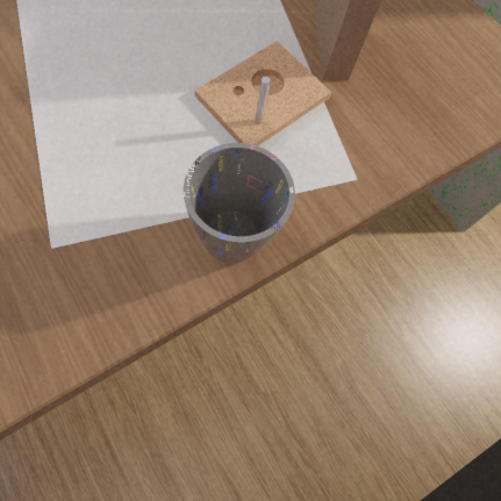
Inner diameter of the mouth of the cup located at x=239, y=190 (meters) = 0.07
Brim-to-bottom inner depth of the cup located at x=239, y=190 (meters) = 0.08
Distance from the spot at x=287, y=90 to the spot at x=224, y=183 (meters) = 0.14
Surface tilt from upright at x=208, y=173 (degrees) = 8
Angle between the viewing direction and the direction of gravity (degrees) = 22
